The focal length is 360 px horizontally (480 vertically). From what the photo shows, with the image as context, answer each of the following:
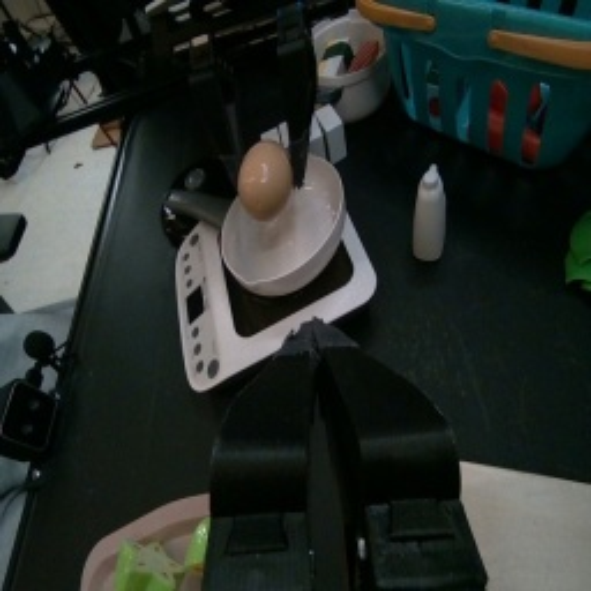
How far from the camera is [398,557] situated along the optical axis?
6.5cm

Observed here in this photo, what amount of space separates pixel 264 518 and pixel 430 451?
34mm

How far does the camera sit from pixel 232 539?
0.224 feet

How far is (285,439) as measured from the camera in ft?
0.245

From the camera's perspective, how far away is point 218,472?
0.232 ft

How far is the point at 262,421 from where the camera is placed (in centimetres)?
8.0

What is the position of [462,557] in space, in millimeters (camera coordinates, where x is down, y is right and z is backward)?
(35, 30, -65)

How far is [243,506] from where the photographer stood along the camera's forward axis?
71mm

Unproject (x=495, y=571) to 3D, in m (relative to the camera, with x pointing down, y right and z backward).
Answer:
(0.117, 0.114, -0.204)

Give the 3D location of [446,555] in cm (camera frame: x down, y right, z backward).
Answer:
(3.5, 2.8, -6.5)

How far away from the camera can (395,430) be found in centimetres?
7.5

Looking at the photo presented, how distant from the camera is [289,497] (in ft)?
0.231

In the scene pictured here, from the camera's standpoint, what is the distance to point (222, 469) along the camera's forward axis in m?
0.071
